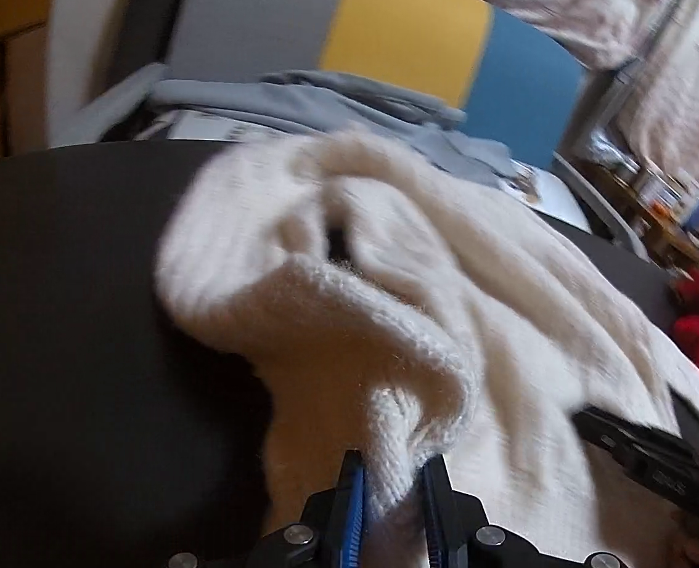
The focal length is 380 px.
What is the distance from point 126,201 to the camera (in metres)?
0.321

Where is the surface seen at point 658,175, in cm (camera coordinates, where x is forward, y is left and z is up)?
(116.8, -124.9, 54.2)

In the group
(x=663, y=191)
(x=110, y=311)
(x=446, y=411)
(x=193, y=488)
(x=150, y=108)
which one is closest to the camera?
(x=446, y=411)

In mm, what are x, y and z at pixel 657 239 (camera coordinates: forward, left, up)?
(1088, -1135, 234)

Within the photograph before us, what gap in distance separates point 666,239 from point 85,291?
160.9 centimetres

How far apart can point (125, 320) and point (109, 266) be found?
0.203 ft

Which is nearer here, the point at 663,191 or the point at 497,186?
the point at 497,186

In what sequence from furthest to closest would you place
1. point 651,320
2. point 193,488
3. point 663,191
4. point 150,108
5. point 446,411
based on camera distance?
point 663,191, point 150,108, point 651,320, point 193,488, point 446,411

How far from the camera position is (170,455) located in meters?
0.171

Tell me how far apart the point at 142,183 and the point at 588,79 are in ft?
5.065

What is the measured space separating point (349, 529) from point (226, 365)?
0.163 m

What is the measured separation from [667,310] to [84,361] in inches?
31.75

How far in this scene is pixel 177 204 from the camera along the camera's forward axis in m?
0.329

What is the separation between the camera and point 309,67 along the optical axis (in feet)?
2.810

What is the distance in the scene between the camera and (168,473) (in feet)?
0.536

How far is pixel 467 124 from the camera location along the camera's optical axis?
982 millimetres

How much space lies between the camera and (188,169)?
1.245 ft

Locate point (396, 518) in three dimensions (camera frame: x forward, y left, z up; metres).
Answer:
(0.093, -0.012, -0.066)

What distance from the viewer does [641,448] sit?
0.164 m

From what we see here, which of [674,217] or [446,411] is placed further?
[674,217]

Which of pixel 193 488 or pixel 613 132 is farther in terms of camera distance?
pixel 613 132

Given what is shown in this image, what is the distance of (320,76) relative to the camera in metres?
0.817

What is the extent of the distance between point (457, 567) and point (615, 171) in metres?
1.676
